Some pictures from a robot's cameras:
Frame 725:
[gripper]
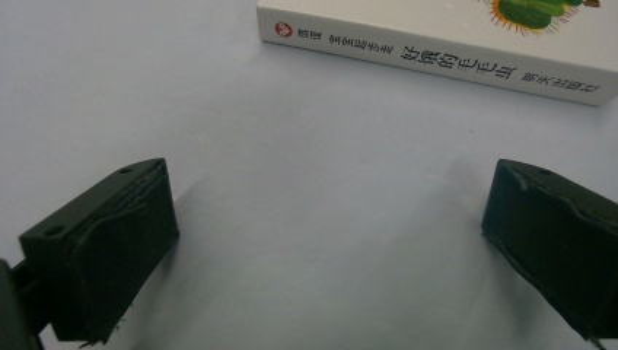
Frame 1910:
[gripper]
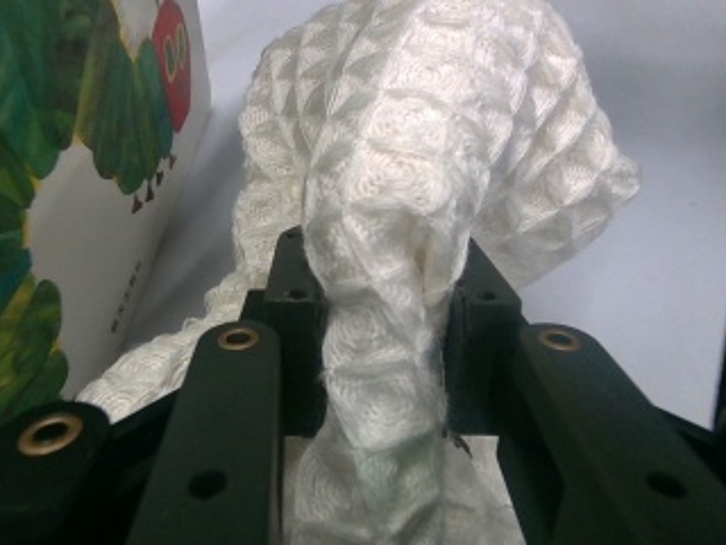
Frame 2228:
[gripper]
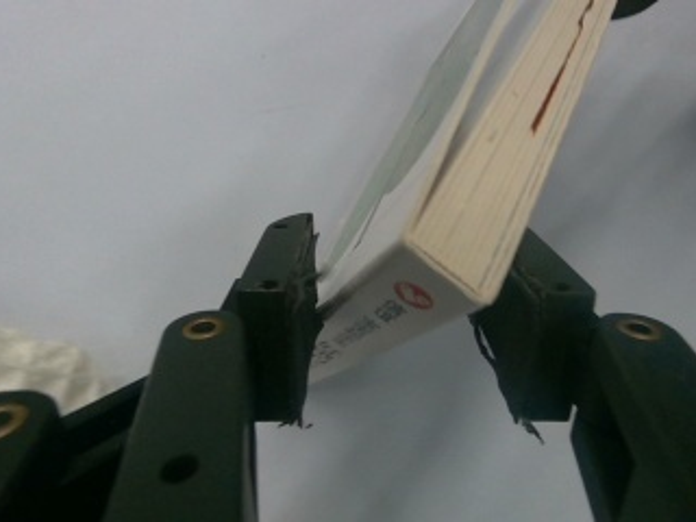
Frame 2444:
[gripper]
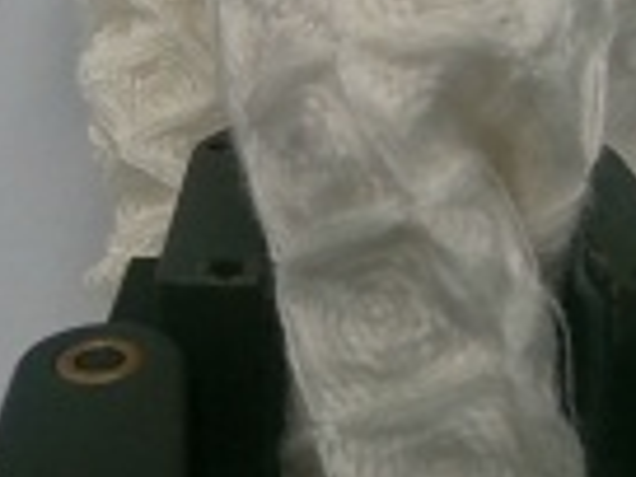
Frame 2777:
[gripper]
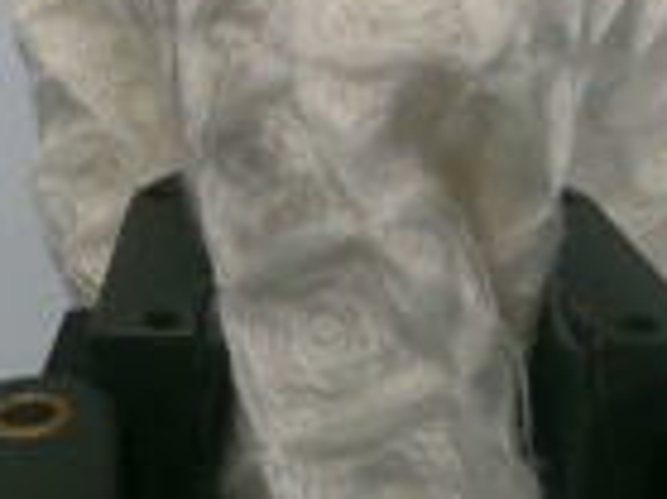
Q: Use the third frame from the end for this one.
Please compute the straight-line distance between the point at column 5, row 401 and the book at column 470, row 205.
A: about 7.1 centimeters
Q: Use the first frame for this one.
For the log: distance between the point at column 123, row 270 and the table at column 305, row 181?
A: about 5.6 centimeters
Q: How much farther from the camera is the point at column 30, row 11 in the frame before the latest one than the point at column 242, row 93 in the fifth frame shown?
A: 6.9 centimeters
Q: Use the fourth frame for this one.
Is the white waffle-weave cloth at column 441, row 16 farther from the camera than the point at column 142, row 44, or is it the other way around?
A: the point at column 142, row 44
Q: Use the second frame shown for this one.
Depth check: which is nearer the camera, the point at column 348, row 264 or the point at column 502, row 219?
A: the point at column 348, row 264
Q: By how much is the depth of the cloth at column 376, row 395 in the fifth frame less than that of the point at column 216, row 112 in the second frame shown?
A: 13.3 centimeters
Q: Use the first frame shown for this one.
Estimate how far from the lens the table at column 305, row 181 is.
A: about 10.3 centimeters
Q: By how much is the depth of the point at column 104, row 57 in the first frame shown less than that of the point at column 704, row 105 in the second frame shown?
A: 12.0 centimeters
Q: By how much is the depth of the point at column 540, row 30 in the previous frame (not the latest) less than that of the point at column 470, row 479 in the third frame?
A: 9.3 centimeters
